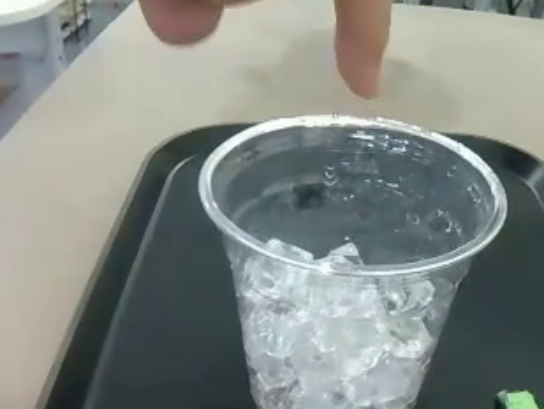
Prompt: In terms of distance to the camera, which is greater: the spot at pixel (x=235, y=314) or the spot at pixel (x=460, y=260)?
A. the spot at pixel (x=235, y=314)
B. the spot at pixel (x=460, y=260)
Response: A. the spot at pixel (x=235, y=314)

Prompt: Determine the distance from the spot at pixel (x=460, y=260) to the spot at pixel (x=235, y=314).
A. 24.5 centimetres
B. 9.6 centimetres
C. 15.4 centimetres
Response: C. 15.4 centimetres

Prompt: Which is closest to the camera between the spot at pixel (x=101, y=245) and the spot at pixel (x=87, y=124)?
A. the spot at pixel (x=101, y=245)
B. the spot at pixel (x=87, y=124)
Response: A. the spot at pixel (x=101, y=245)

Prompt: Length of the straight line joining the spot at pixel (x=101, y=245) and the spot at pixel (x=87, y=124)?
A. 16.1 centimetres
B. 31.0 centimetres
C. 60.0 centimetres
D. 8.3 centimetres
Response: A. 16.1 centimetres

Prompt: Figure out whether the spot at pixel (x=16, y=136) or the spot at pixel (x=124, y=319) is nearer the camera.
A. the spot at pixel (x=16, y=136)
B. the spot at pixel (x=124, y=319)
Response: B. the spot at pixel (x=124, y=319)

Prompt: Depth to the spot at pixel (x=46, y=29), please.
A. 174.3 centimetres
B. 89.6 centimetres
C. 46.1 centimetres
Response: B. 89.6 centimetres

